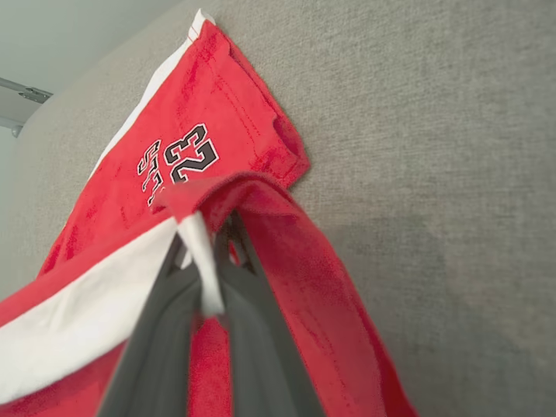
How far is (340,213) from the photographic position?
0.163 meters

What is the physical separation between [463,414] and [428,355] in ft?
0.059

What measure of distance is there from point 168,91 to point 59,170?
183 mm

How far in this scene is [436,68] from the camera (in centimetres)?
15.5

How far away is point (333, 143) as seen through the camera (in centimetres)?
17.2

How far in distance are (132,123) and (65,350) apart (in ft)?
0.638

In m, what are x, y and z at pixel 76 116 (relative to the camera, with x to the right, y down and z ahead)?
(-0.208, -0.096, 0.361)

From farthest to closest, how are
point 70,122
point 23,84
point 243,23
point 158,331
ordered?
point 23,84, point 70,122, point 243,23, point 158,331

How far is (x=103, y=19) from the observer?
72.6cm

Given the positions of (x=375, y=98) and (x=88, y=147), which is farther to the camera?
(x=88, y=147)

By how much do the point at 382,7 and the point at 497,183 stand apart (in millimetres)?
92

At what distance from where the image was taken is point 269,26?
0.707ft

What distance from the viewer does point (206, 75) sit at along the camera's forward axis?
0.235 meters

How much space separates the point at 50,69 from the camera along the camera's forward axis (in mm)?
908

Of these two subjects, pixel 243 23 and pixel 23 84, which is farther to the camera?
pixel 23 84

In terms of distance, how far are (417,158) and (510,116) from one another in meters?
0.030

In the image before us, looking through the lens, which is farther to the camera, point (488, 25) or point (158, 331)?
point (488, 25)

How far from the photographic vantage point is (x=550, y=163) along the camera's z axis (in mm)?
130

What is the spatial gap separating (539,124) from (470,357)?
74mm

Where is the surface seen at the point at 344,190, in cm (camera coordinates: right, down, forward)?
(2.6, -0.7, 16.5)

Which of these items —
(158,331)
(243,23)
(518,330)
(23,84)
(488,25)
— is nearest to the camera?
(158,331)

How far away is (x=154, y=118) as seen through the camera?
10.13 inches

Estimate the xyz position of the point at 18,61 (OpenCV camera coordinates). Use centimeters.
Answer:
(-67.7, -38.7, 87.0)
